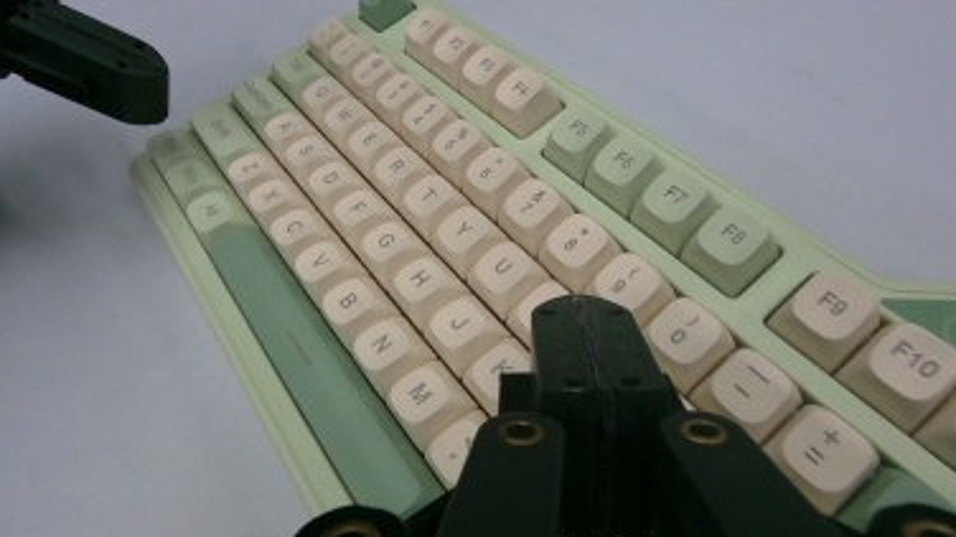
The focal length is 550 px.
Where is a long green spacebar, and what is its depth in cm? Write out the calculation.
Position in the image: (380, 467)
Edges: (290, 389), (345, 352)
Span in the image = sqrt((345 - 290)**2 + (389 - 352)**2) = 66 px
Physical span ~ 1.7 cm
Distance = focal length * physical span / span in the image = 550 * 1.7 / 66 = 14.2 cm
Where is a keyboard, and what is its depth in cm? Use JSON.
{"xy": [402, 192], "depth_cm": 17.5}
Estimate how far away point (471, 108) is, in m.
0.19
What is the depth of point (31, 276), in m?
0.23
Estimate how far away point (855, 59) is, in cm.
21.6
